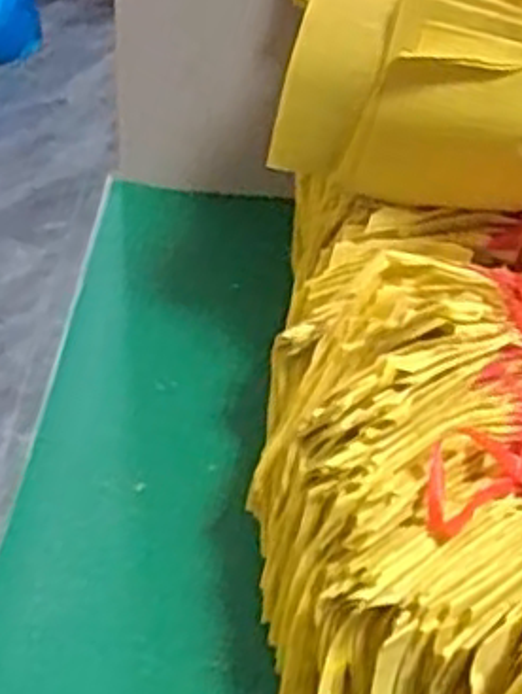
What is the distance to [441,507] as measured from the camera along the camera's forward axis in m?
0.433

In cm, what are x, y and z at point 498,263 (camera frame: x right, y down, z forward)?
(12.9, -4.5, 58.9)

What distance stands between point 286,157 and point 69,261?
1.498m

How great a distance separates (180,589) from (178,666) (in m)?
0.041

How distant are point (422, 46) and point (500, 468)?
0.180 meters

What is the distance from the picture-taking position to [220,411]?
65.2 cm

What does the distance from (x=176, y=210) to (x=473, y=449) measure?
41.0 centimetres

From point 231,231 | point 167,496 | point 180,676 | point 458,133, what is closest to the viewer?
point 458,133

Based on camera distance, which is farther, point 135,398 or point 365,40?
point 135,398

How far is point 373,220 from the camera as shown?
552mm

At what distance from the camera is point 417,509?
441 mm

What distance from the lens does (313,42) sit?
51.1cm

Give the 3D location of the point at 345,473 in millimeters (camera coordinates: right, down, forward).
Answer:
(34, 50, 444)

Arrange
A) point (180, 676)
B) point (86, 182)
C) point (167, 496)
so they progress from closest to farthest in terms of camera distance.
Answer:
point (180, 676), point (167, 496), point (86, 182)

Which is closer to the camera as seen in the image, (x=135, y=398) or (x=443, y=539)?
(x=443, y=539)

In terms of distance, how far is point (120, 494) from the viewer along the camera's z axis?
0.615 meters

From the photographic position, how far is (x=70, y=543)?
1.948ft

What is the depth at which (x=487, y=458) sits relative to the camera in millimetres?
457

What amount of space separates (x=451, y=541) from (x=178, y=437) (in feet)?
0.787

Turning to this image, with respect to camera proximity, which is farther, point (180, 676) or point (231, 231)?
point (231, 231)

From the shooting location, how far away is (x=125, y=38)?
77.8 cm

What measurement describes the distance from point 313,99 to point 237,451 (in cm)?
20.9

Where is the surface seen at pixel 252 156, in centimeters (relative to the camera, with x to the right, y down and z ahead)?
(-0.6, -13.6, 77.8)
